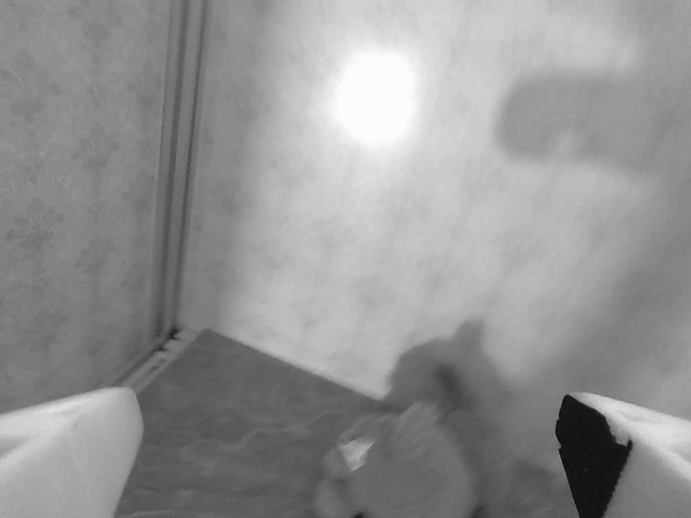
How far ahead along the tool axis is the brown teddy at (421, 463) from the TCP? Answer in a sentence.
To be level with the brown teddy at (421, 463), the gripper must still advance 18.5 cm.
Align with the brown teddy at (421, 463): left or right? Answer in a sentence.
From the hand's current position, the brown teddy at (421, 463) is to the right.
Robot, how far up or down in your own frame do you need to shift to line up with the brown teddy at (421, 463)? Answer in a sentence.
In the eye-in-hand camera, the up/down gap between the gripper's aim and the brown teddy at (421, 463) is 24.7 cm down.
